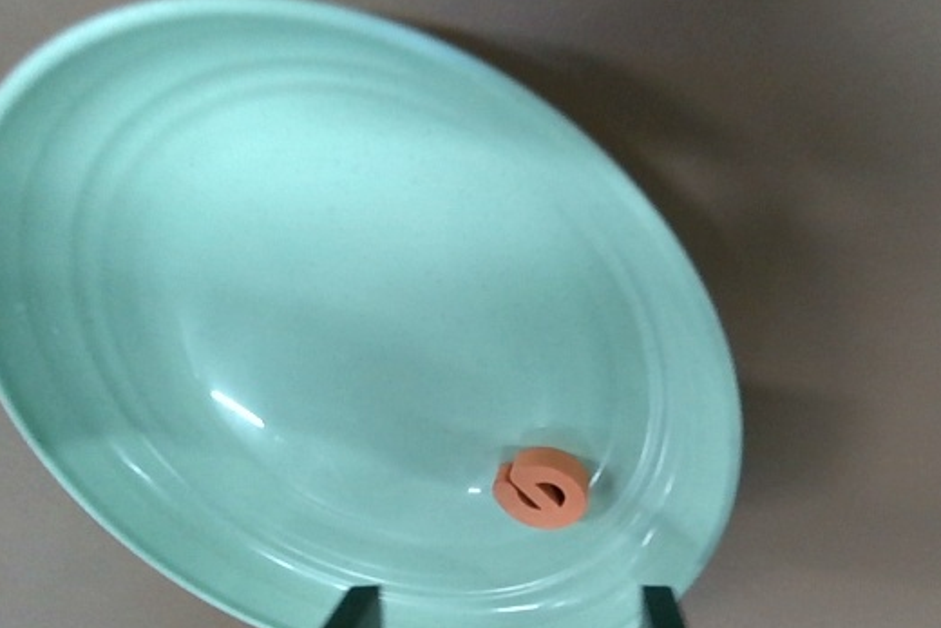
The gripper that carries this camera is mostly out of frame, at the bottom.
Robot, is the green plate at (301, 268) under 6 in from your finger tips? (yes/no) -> Yes.
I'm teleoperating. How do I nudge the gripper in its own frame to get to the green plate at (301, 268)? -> Left by 2.2 in, up by 3.2 in, forward by 1.0 in.
